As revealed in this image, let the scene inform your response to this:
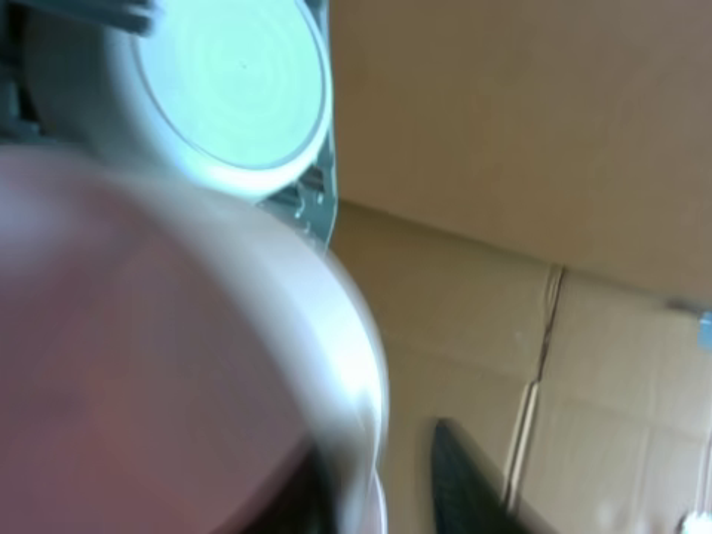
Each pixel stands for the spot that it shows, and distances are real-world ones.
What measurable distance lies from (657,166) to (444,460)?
1.590 ft

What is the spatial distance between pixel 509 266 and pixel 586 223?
0.610 ft

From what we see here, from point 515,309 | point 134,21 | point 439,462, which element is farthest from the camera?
point 515,309

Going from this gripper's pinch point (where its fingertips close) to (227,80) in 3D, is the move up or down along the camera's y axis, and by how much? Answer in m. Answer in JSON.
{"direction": "up", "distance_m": 0.102}

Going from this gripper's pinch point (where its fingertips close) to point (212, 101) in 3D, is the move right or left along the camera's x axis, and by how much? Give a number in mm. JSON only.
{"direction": "left", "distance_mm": 56}

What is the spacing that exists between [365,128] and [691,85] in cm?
31.6

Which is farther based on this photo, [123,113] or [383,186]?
[383,186]

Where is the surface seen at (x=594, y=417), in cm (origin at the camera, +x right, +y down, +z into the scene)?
(35.7, 22.5, 69.8)

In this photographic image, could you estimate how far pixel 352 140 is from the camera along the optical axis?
22.85 inches

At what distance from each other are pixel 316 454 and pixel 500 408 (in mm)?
692

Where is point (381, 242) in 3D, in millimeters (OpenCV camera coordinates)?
(42, -39, 766)

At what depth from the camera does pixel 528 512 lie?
2.203 feet

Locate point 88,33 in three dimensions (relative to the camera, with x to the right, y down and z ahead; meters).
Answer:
(-0.082, -0.072, 0.151)

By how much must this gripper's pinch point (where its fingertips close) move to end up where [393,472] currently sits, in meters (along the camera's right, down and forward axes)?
(0.050, 0.264, 0.602)

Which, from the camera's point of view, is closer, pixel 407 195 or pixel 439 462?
pixel 439 462

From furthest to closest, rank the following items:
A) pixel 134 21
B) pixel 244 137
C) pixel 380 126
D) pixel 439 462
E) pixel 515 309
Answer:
pixel 515 309
pixel 380 126
pixel 244 137
pixel 134 21
pixel 439 462

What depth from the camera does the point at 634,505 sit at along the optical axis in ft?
2.193

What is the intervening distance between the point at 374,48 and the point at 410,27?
0.146 feet

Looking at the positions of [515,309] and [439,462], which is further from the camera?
[515,309]

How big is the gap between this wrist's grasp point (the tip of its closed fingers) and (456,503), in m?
0.033

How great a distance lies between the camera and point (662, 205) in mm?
502

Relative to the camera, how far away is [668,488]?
0.671 meters

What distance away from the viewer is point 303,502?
0.062 meters

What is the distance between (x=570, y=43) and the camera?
0.358 meters

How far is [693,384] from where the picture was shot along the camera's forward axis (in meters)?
0.705

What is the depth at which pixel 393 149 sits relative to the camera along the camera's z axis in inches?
22.39

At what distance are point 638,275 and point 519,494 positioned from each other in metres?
0.358
